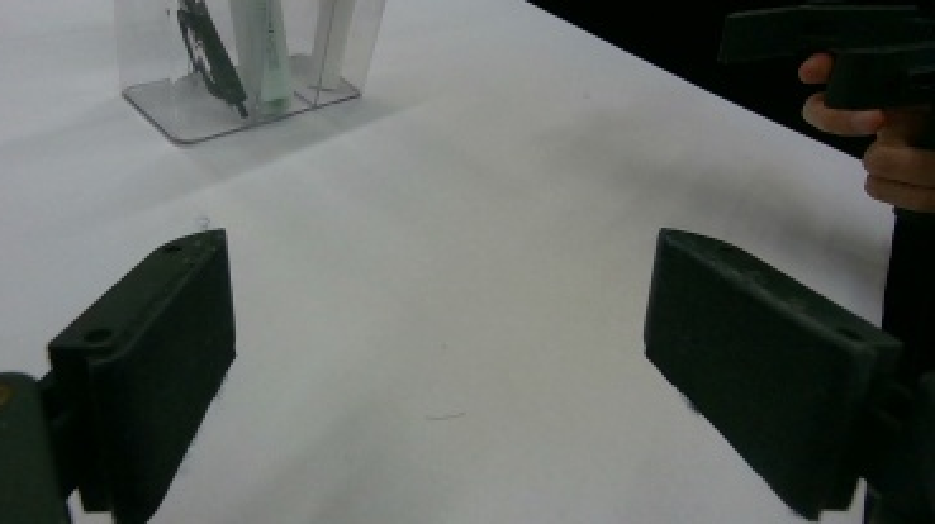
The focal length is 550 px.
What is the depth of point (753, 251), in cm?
31.7
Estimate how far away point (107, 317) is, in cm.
7.0
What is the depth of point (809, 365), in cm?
6.9
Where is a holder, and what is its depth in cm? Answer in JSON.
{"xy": [249, 11], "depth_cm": 23.9}
